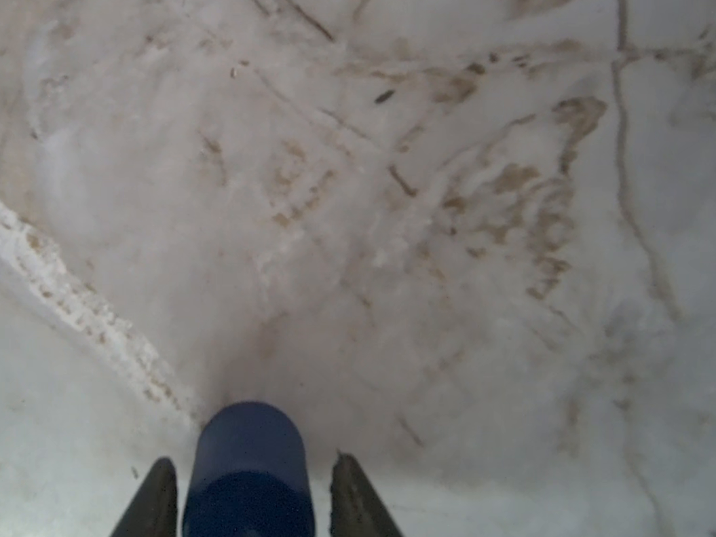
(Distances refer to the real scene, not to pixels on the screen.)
The estimated distance from point [364, 424] to point [483, 113] is seventy-two millimetres.
The camera sees point [237, 125] at a depth of ninety-eight millimetres.
Measured in 3D, the distance from point [237, 125] to point [519, 33] is sixty-six millimetres.
In camera coordinates, point [152, 530] has a depth of seventy-three millimetres.
The extra depth of point [553, 341] over point [151, 161] is twenty-five millimetres.
Point [483, 113] is at a depth of one hundred nine millimetres.
Looking through the camera, point [364, 424] is about one hundred thirteen millimetres away.
From the lens, point [519, 33] is about one hundred nine millimetres away.
